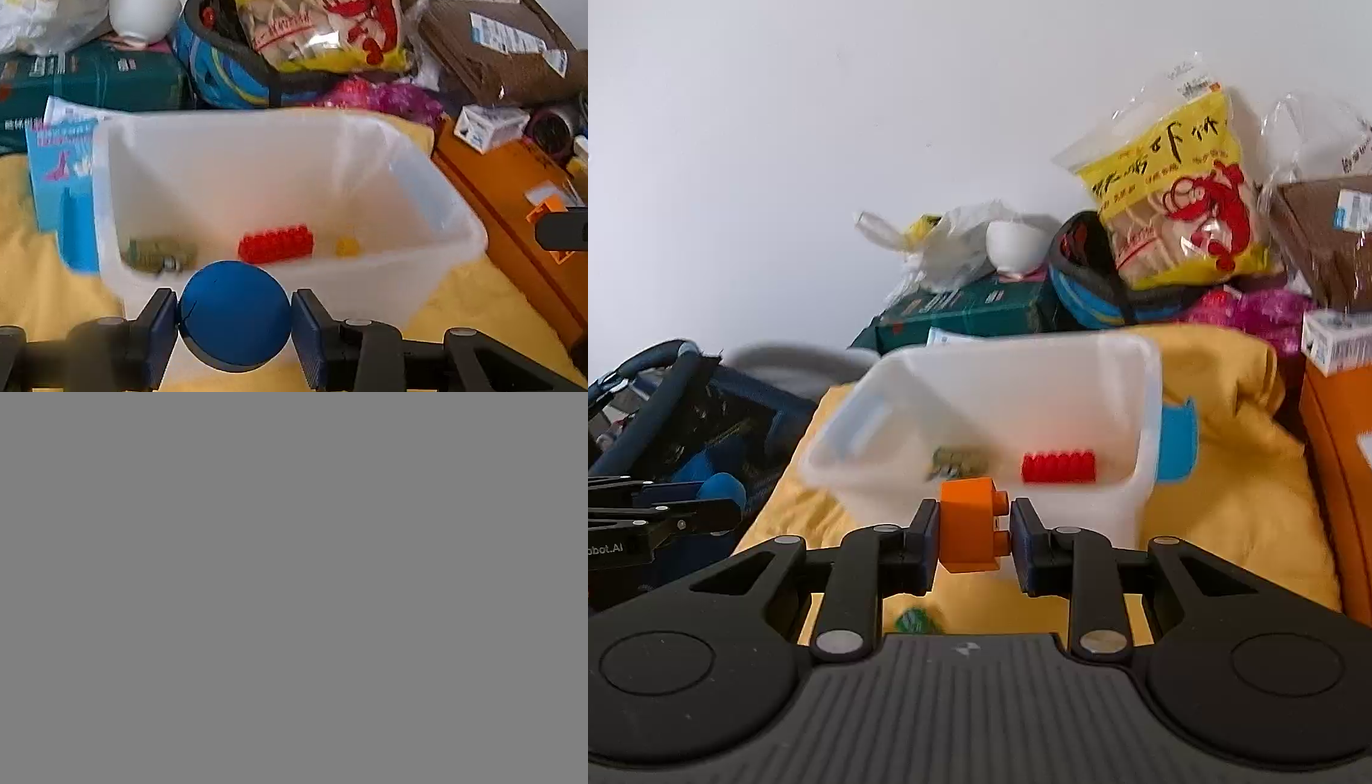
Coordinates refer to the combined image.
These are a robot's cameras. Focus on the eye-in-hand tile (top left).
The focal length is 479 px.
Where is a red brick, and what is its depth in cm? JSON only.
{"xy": [274, 242], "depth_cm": 46.7}
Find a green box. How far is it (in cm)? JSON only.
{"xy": [80, 83], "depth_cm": 53.0}
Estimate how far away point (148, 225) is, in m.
0.44
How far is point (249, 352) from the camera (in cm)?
13.6
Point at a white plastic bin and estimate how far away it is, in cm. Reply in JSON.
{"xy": [458, 212], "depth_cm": 34.3}
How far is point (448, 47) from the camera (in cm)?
54.9
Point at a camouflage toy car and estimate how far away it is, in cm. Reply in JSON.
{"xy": [159, 251], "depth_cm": 43.3}
